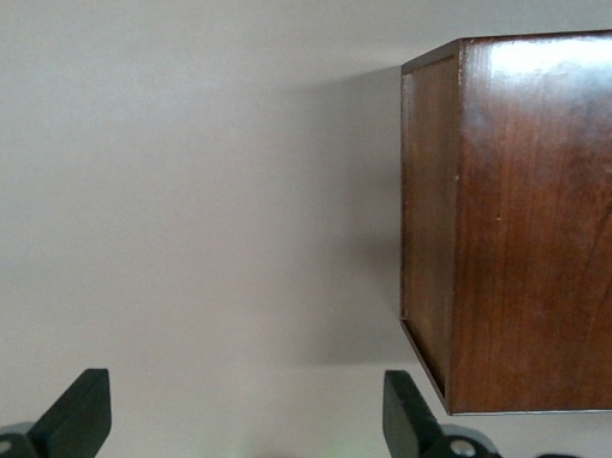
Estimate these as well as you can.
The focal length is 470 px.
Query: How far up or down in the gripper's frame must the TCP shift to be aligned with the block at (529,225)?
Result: Up: 36 mm
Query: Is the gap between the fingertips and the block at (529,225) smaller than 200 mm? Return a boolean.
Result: False
